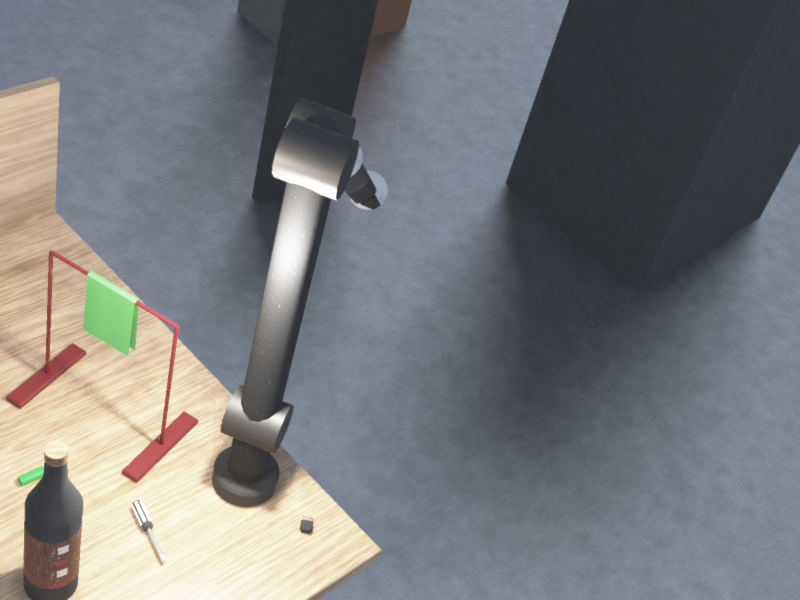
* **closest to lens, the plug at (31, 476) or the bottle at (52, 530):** The bottle
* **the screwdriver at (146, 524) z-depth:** 6 ft
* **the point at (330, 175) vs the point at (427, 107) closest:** The point at (330, 175)
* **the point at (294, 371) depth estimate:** 10 ft
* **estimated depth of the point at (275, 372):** 6 ft
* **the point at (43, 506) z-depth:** 5 ft
